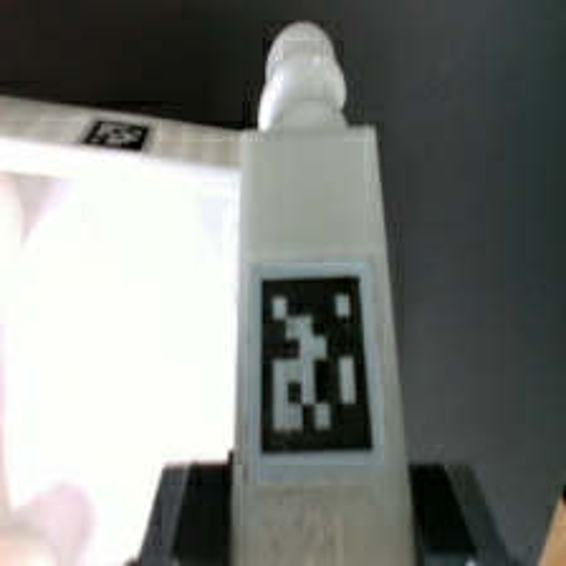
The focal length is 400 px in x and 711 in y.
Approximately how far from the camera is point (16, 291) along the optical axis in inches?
6.88

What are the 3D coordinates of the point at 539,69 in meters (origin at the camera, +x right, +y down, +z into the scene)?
(0.116, -0.054, 0.184)

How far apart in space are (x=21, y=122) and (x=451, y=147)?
178mm

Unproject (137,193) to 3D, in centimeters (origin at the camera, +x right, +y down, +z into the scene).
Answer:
(-6.4, -2.1, 17.2)

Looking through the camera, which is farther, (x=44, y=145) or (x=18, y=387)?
(x=18, y=387)

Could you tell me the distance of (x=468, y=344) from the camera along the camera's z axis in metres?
0.21

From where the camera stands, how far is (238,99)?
17.0 cm

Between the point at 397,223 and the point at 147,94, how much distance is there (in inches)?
4.63

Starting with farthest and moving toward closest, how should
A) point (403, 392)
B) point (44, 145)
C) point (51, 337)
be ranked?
point (403, 392) → point (51, 337) → point (44, 145)

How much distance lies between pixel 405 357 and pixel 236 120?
0.11 m

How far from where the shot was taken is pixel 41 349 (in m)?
0.18

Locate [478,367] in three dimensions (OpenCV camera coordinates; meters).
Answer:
(0.105, 0.027, 0.219)

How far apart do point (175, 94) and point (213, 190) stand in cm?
4.0

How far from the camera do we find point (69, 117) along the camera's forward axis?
0.15 meters

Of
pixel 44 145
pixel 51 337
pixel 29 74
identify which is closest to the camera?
pixel 44 145

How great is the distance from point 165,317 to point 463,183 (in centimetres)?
14.6

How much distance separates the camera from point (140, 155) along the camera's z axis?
141 mm

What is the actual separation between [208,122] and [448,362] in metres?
0.14

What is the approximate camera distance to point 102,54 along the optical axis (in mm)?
160

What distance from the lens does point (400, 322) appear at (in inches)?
8.12

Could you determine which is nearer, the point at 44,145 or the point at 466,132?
the point at 44,145

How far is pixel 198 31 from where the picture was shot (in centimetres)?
16.2

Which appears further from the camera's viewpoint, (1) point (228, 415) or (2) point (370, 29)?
(1) point (228, 415)
